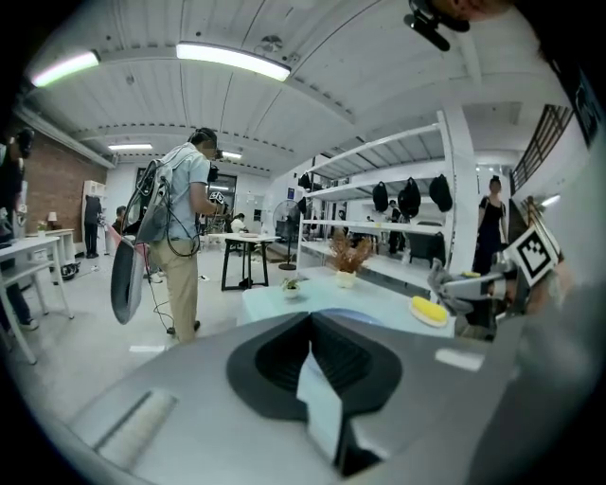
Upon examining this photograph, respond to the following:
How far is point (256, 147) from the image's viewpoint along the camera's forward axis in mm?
3180

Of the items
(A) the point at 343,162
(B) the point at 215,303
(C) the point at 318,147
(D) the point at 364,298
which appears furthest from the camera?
(C) the point at 318,147

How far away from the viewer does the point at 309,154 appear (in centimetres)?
350.4

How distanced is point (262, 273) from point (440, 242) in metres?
2.702

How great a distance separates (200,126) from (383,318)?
4231 millimetres

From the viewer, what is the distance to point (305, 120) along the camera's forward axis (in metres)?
2.343

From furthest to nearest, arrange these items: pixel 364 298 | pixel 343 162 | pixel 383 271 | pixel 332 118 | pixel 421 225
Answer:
1. pixel 332 118
2. pixel 343 162
3. pixel 383 271
4. pixel 421 225
5. pixel 364 298

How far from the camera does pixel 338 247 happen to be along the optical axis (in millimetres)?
675

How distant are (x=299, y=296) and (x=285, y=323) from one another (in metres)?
0.509

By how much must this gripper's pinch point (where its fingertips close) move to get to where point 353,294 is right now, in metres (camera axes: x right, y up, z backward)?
(0.209, -0.196, -0.519)

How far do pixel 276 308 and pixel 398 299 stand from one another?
54.4cm

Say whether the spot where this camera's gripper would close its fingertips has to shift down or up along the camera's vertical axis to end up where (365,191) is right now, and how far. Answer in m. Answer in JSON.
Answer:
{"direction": "up", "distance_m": 0.693}

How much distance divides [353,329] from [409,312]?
0.596 meters

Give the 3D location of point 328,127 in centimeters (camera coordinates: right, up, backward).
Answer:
(43.3, 235.8, -249.8)

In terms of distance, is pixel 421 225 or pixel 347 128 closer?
pixel 421 225

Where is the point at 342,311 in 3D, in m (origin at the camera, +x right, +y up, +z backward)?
(0.114, -0.229, -0.430)

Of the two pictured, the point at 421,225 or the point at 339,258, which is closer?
the point at 339,258

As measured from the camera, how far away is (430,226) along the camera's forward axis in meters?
0.904

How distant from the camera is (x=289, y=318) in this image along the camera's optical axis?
9.5 centimetres

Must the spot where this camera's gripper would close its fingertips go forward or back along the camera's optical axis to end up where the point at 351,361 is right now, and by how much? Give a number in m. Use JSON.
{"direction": "back", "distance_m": 0.050}

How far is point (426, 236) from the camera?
1385 mm

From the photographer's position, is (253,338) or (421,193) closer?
(253,338)

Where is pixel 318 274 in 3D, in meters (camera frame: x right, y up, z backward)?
(0.196, -0.573, -2.402)

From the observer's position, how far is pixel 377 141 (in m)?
1.258

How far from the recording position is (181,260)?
0.672m

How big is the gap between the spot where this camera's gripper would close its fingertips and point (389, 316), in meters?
0.499

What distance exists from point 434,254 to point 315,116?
9.488 ft
